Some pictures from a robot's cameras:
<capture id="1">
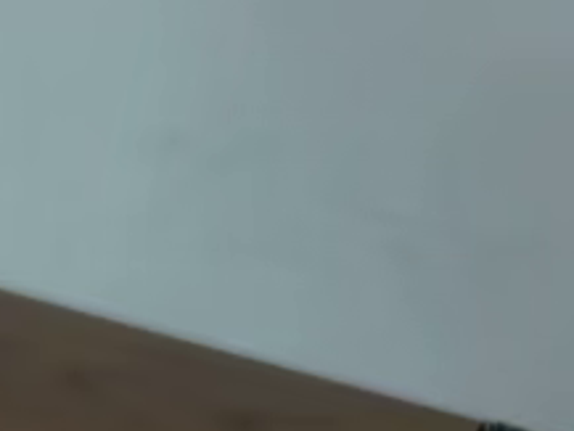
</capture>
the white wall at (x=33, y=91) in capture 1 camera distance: 574 millimetres
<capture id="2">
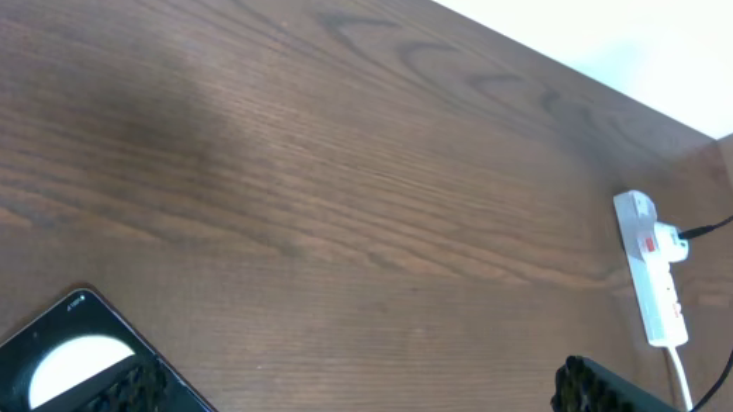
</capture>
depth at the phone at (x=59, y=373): 249 millimetres
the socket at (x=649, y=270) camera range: 583 millimetres
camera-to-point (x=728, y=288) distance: 740 millimetres
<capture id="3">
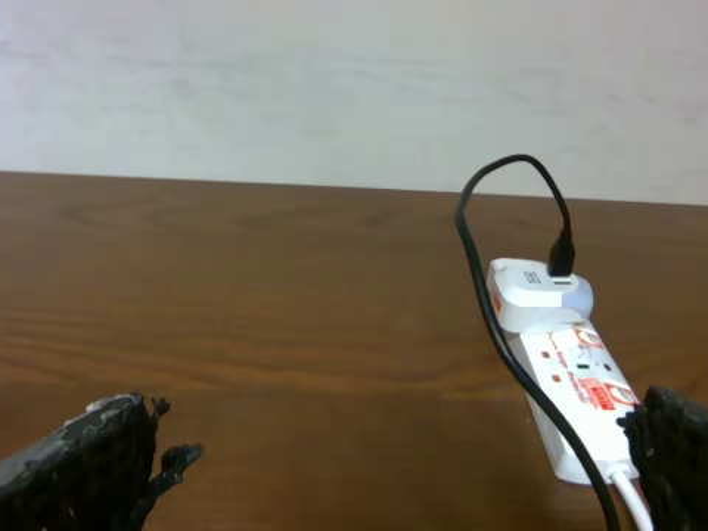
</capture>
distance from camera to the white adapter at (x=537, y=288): 326 millimetres
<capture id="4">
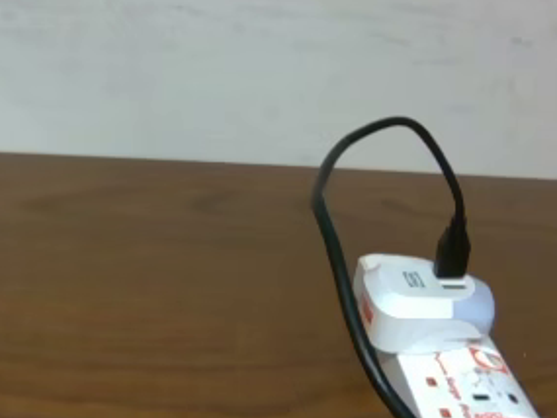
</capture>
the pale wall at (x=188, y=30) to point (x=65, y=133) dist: 152 millimetres
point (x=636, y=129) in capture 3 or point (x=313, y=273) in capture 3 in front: Point (x=313, y=273) in capture 3
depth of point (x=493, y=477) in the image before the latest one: 264 millimetres
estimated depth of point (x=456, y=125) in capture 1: 655 millimetres
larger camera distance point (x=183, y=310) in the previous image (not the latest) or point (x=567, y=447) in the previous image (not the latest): Point (x=183, y=310) in the previous image (not the latest)
